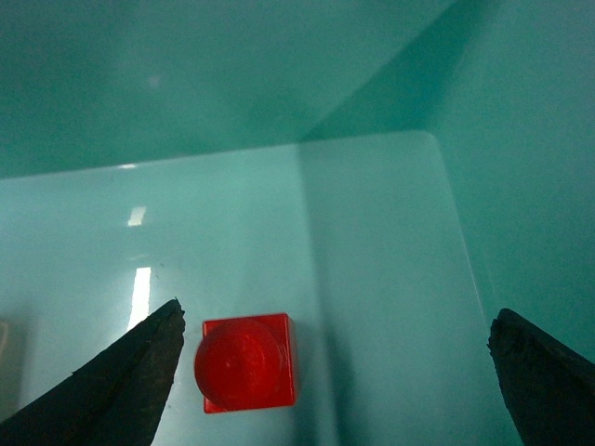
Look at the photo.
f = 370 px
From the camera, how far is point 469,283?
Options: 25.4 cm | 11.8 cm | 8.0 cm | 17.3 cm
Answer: 17.3 cm
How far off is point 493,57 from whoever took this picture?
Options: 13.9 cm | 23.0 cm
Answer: 13.9 cm
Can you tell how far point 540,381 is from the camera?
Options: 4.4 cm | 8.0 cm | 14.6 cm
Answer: 8.0 cm
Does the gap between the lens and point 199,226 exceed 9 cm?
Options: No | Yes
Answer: Yes
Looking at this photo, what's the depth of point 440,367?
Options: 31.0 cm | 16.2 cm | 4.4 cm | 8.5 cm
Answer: 16.2 cm
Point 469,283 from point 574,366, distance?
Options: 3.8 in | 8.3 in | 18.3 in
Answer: 3.8 in
